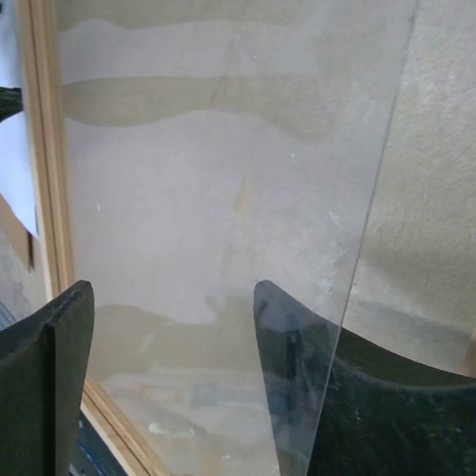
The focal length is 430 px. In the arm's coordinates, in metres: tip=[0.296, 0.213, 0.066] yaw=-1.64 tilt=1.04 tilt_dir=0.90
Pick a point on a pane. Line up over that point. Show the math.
Pane: at (230, 93)
Going straight down, the gripper lands at: (282, 252)
Offset right in the picture ≈ -0.033 m
Offset up in the picture ≈ 0.061 m
Picture right, in the arm's axes = (cos(yaw), sin(yaw)) = (cos(-1.64), sin(-1.64)) = (-0.069, -0.998)
Picture up, in the arm's axes = (-sin(yaw), cos(yaw)) = (0.998, -0.069)
Move = offset right * picture right + offset up * picture up = -0.033 * (-0.069, -0.998) + 0.061 * (0.998, -0.069) = (0.063, 0.029) m
Target = tip + move = (0.296, 0.213) + (0.063, 0.029) = (0.359, 0.242) m
Length of the move = sqrt(0.063^2 + 0.029^2) = 0.069 m
Lined up already (within 0.02 m)? 0.069 >= 0.02, so no
